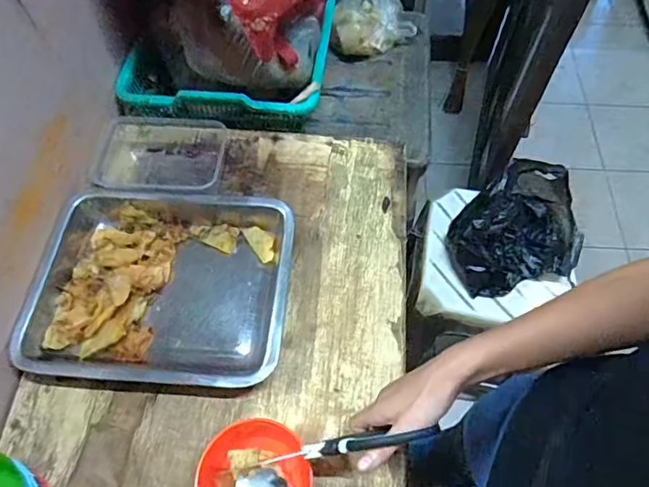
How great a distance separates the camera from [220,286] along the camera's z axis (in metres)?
0.642

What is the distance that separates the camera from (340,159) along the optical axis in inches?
28.79

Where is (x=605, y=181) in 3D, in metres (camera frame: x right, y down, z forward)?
(0.928, -0.205, 1.638)

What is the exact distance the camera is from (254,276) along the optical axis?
64.3cm

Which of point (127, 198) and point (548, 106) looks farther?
point (548, 106)

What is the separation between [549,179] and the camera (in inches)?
36.69

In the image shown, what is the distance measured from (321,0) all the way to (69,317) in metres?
0.556

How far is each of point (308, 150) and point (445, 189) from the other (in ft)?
3.278

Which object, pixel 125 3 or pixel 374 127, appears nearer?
pixel 125 3

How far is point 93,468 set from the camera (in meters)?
0.537

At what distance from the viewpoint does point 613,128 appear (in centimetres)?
166.9

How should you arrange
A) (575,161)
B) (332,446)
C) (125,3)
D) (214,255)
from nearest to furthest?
1. (332,446)
2. (214,255)
3. (125,3)
4. (575,161)

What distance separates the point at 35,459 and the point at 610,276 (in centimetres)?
59.2

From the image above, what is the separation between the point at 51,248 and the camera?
622 millimetres

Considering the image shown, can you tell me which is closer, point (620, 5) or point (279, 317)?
point (279, 317)

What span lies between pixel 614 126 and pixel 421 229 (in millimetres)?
1069

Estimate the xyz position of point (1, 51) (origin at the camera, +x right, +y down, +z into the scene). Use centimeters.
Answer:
(-33.4, -19.9, 52.4)

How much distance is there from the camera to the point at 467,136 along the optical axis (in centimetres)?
175.1

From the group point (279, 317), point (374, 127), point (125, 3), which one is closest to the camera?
point (279, 317)

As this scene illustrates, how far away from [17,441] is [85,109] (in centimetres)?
41.0

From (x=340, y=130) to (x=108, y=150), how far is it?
36.6 cm

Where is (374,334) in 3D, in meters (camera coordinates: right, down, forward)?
(0.061, 0.110, 0.604)

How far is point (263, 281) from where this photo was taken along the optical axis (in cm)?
64.0
